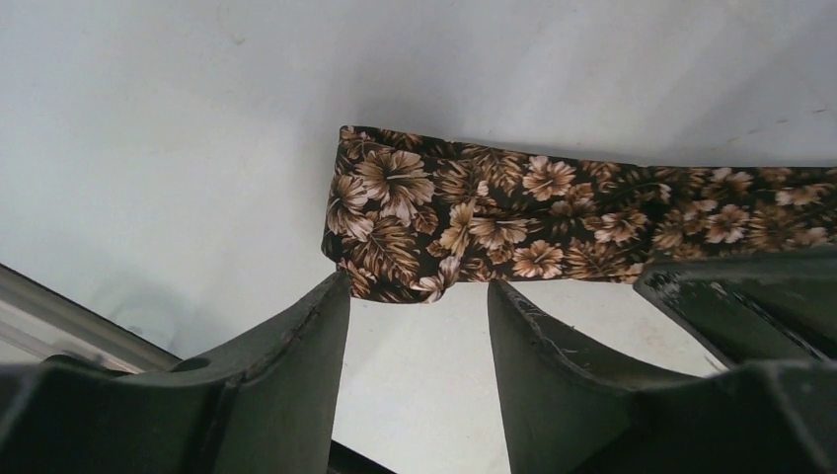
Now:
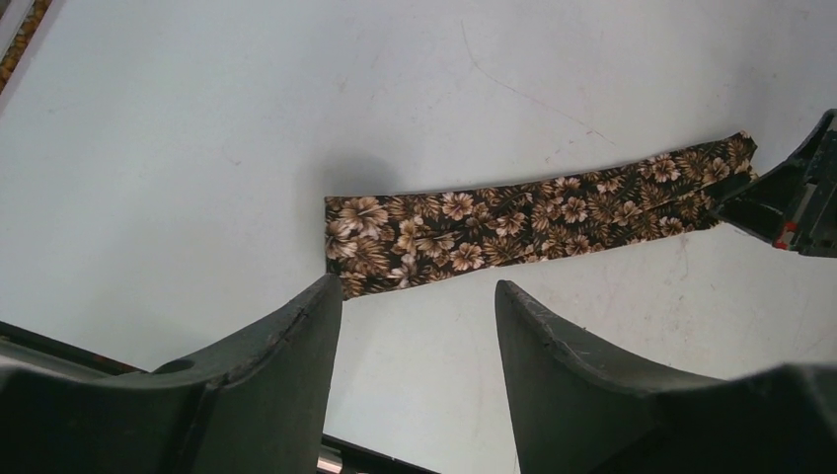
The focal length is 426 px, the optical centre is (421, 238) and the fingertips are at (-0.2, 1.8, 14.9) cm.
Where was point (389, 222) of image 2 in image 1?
[434, 203]
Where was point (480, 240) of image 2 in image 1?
[566, 242]
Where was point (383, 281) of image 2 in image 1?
[402, 292]
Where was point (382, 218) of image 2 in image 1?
[424, 194]
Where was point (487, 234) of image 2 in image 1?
[579, 235]
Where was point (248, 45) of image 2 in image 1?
out of view
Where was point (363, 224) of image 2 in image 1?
[391, 195]
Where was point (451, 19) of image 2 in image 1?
out of view
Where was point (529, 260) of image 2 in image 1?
[627, 281]
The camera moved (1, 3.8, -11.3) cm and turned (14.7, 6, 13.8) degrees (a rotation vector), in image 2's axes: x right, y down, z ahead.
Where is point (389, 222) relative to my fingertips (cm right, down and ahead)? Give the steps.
Same point in image 1: (434, 203)
Lens distortion: small
Without the rotation = (434, 203) rotated by (-14.7, -6, -13.8) degrees = (394, 316)
Disparity in y = 316 − 222 = 94 px
Pixels from centre = 316 − 238 = 78 px
Depth = (focal length × move down − pixels from centre × move ahead) ÷ disparity = (426 × 3.8 − 78 × (-11.3)) ÷ 94 = (1618.8 − (-881.4)) ÷ 94 = 2500.2 ÷ 94 = 26.6 cm
Right of the camera = (x − centre x) × depth ÷ focal length = (389 − 421) × 26.6 ÷ 426 = -2.0 cm
Down from the camera = (y − centre y) × depth ÷ focal length = (222 − 238) × 26.6 ÷ 426 = -1.0 cm
Offset = (right, down, depth) − fingertips = (-2.0, -1.0, 26.6) − (-0.2, 1.8, 14.9) = (-1.8, -2.8, 11.7) cm
Would the fingertips close on that exact spot? no
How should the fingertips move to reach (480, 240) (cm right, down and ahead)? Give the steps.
Same point in image 1: (566, 242)
Lens distortion: small
Without the rotation = (566, 242) rotated by (-14.7, -6, -13.8) degrees = (531, 321)
Disparity in y = 321 − 240 = 81 px
Pixels from centre = 321 − 238 = 83 px
Depth = (focal length × move down − pixels from centre × move ahead) ÷ disparity = (426 × 3.8 − 83 × (-11.3)) ÷ 81 = (1618.8 − (-937.9)) ÷ 81 = 2556.7 ÷ 81 = 31.6 cm
Right of the camera = (x − centre x) × depth ÷ focal length = (480 − 421) × 31.6 ÷ 426 = 4.4 cm
Down from the camera = (y − centre y) × depth ÷ focal length = (240 − 238) × 31.6 ÷ 426 = 0.1 cm
Offset = (right, down, depth) − fingertips = (4.4, 0.1, 31.6) − (-0.2, 1.8, 14.9) = (4.6, -1.7, 16.7) cm
Would the fingertips close on that exact spot? no
